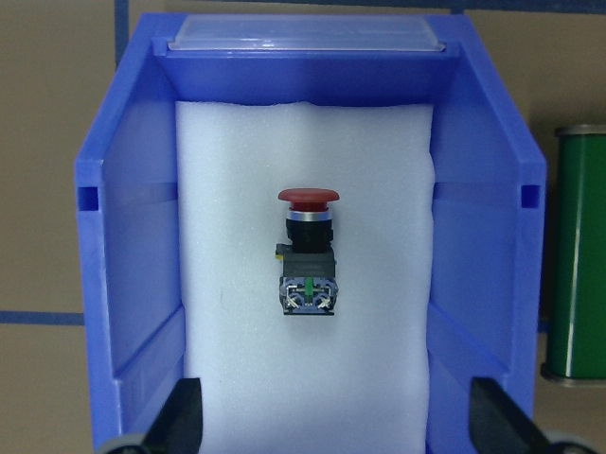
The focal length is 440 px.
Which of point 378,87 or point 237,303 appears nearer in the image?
point 378,87

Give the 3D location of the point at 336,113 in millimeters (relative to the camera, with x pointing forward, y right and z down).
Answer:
(291, 21, -76)

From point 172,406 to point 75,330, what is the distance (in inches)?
9.88

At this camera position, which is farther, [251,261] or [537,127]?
[537,127]

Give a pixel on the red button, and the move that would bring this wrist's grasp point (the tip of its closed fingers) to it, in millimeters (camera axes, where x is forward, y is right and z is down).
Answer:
(308,256), offset (109, -11, -40)

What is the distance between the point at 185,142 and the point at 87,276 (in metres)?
0.126

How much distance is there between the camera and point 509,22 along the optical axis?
317mm

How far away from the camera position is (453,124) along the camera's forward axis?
0.860 feet

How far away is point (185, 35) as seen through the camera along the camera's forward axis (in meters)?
0.248

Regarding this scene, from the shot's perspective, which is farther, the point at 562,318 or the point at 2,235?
the point at 2,235

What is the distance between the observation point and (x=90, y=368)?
0.195m

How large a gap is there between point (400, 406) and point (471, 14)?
286mm

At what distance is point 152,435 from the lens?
11.1 centimetres

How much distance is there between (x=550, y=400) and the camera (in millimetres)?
353

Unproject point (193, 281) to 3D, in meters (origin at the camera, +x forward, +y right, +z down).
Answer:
(0.300, -0.076, 0.036)

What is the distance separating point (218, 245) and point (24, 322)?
16.8 centimetres

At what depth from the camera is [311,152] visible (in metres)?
0.293

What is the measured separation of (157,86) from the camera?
0.253 metres
